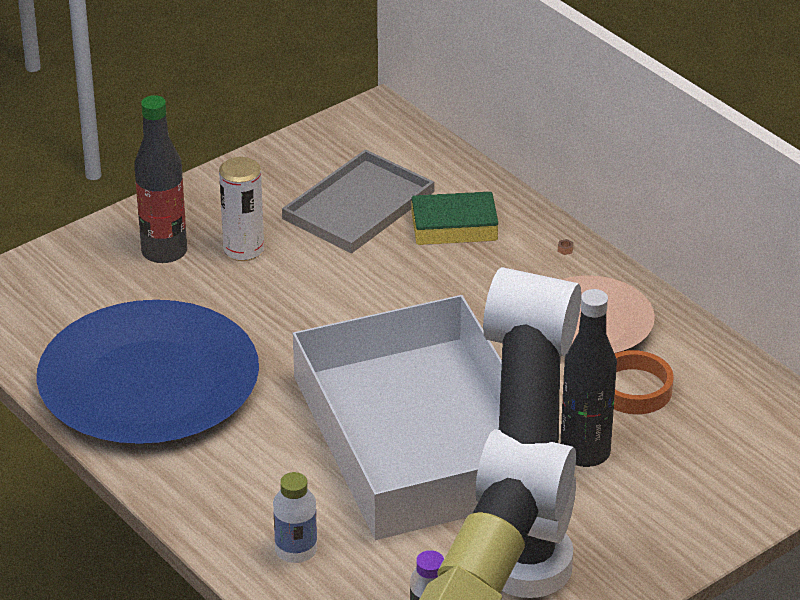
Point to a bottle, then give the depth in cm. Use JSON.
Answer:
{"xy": [589, 385], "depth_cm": 290.0}

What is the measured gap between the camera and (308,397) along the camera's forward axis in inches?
120.20

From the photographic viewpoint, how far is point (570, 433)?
2.957 metres

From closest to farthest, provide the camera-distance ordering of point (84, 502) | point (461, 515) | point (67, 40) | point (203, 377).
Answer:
point (461, 515) < point (203, 377) < point (84, 502) < point (67, 40)

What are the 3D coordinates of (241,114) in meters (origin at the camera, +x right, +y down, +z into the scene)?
(-0.295, -0.345, 4.722)

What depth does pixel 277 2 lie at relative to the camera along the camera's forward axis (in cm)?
502.6

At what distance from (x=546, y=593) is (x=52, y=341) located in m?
0.722

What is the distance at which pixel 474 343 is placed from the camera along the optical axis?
3102mm

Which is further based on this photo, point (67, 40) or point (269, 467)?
point (67, 40)

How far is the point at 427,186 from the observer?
3.384 metres

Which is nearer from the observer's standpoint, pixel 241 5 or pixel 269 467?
pixel 269 467

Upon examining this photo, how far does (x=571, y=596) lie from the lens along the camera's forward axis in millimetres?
2813

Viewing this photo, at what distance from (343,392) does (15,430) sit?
1102 millimetres

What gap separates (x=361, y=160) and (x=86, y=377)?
0.557 meters

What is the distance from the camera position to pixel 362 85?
4797mm

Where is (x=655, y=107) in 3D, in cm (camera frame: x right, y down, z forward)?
(31.4, -23.7, 312.2)

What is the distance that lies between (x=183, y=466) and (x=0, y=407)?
1.164 metres

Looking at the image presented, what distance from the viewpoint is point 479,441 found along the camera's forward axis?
3009 mm
